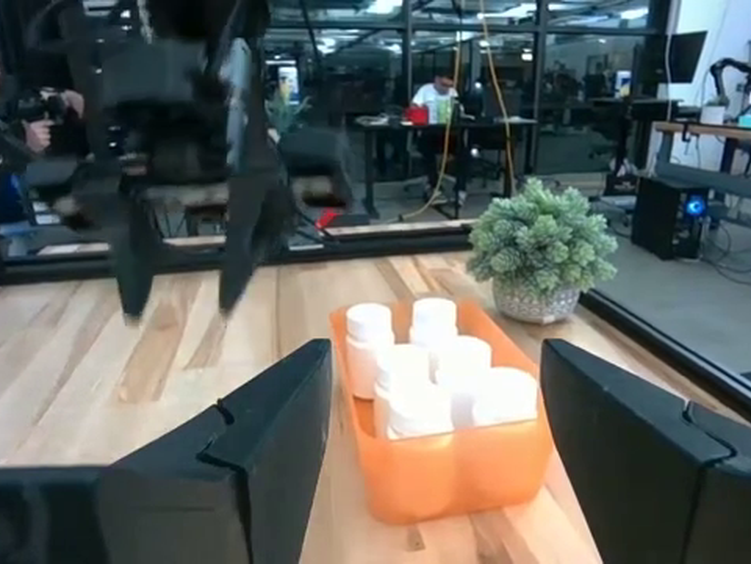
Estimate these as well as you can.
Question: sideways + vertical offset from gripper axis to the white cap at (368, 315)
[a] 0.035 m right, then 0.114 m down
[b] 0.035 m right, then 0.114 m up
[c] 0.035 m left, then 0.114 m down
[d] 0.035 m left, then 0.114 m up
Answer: c

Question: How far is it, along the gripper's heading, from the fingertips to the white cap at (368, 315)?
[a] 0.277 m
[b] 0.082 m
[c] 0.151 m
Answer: a

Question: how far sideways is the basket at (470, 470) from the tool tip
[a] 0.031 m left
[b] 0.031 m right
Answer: b

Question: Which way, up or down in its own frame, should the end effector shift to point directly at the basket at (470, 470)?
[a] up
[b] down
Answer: b

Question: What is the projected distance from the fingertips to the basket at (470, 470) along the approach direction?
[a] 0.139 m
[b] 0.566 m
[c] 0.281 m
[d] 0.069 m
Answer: a

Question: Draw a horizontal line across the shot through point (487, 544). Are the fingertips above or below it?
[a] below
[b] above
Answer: b

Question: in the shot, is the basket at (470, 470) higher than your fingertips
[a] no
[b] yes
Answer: a

